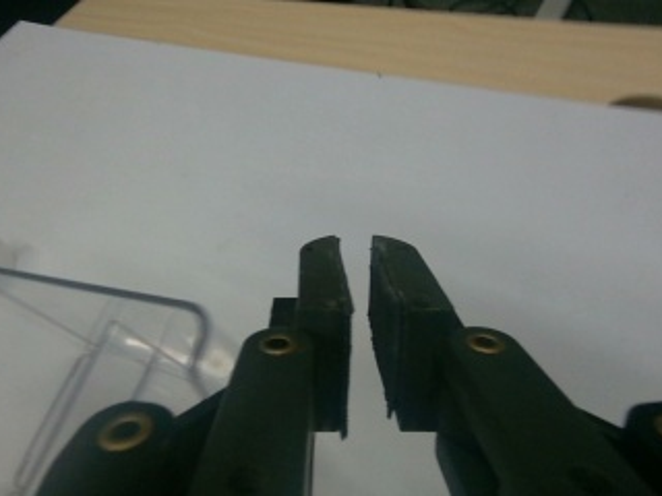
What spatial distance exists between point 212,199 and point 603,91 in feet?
0.753

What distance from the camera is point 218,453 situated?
0.174ft

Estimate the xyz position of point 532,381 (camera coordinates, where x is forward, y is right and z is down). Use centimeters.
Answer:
(6.4, 2.8, 1.9)

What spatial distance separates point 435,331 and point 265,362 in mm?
29

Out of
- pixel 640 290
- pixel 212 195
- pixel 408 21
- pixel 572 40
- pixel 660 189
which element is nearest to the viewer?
pixel 640 290

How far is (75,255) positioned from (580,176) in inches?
10.46

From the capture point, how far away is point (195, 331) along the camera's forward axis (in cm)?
20.7

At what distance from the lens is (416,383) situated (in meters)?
0.078

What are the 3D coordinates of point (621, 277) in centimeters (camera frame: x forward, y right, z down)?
(18.0, 11.4, 1.2)

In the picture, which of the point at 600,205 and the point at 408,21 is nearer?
the point at 600,205

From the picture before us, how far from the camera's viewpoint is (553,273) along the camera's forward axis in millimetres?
187

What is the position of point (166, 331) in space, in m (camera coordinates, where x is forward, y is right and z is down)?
(0.210, -0.078, 0.040)

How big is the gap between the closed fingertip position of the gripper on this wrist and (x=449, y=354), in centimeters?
4.5

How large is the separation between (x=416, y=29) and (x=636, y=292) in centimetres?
24.1

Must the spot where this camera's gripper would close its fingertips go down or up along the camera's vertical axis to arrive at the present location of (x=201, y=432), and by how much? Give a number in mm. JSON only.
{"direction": "down", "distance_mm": 20}

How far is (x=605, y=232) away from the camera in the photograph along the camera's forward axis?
7.54 inches

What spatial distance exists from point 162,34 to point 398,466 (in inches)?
16.59

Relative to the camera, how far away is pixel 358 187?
234 mm

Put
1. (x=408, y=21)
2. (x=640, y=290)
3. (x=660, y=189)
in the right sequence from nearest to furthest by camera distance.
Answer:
(x=640, y=290) < (x=660, y=189) < (x=408, y=21)

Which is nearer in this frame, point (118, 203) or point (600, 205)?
point (600, 205)

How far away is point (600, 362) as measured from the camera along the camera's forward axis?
0.542 ft

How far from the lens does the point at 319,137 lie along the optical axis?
26.0 centimetres

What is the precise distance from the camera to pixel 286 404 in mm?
61

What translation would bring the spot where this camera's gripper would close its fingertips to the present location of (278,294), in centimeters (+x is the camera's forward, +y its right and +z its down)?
(9.6, -2.9, 1.5)

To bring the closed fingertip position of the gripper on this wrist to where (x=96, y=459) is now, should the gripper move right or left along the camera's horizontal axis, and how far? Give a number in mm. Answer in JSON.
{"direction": "left", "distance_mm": 32}

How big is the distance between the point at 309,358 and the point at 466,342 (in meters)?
0.025

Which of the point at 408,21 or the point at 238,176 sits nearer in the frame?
the point at 238,176
